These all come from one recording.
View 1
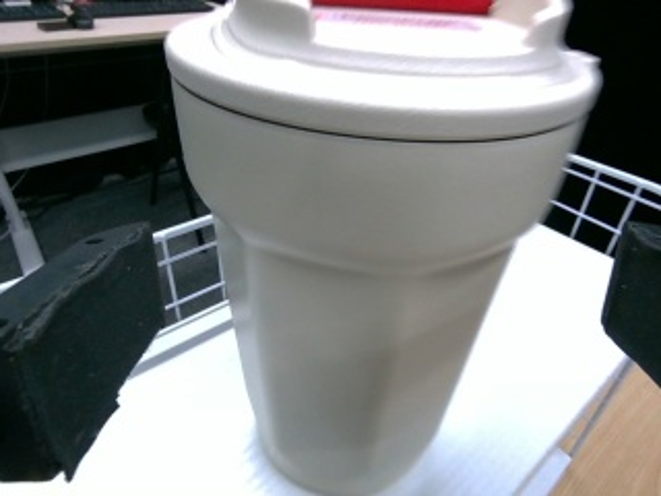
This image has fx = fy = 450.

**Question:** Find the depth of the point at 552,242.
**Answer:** approx. 284 millimeters

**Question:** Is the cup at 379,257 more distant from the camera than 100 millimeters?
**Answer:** no

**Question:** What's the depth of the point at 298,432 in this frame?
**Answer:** approx. 133 millimeters

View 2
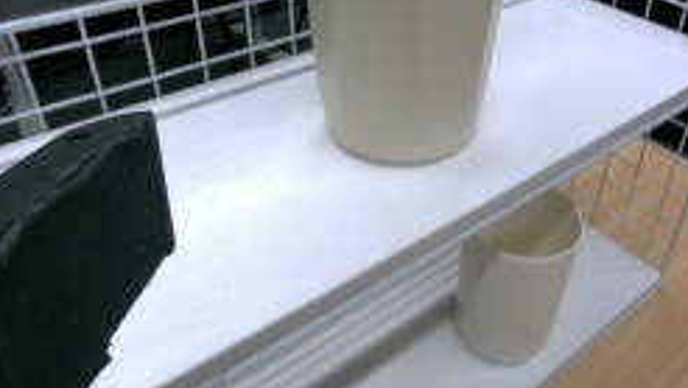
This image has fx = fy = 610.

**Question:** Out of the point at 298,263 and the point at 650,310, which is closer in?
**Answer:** the point at 298,263

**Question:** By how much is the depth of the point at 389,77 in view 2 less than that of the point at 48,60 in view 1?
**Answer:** 1413 millimeters

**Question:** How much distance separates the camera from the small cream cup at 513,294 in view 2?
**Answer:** approx. 339 millimeters

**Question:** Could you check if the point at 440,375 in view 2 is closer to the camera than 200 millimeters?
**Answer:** no

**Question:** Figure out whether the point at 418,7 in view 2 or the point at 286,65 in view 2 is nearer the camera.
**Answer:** the point at 418,7 in view 2

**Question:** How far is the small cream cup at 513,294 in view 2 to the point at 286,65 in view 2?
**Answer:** approx. 178 millimeters

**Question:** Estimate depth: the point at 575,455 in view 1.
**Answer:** approx. 377 millimeters

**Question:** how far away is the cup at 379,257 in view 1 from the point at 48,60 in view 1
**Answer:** approx. 1974 millimeters

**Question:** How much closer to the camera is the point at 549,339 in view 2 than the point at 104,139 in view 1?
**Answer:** 1362 millimeters

